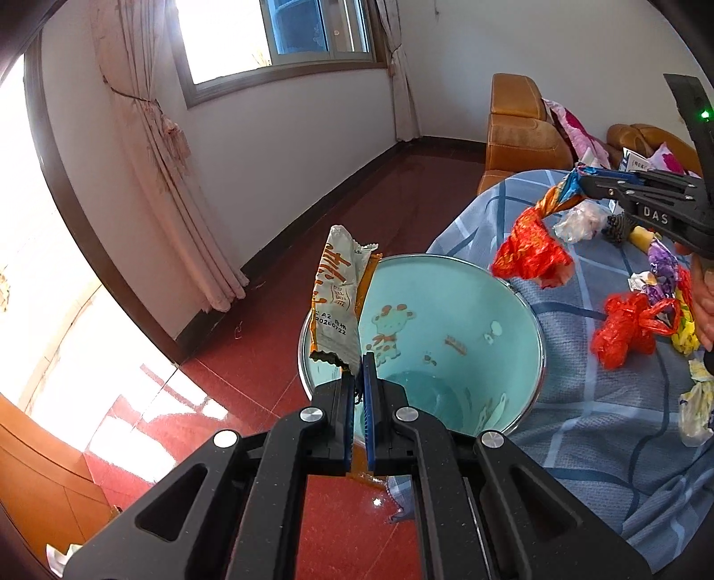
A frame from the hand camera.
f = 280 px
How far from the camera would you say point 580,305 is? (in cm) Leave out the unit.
20.7
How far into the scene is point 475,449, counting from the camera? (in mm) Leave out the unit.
64
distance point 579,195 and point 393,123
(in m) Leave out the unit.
2.483
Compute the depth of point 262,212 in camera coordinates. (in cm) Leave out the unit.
123.3
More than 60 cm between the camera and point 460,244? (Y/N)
N
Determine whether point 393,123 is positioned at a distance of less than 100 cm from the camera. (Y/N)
N
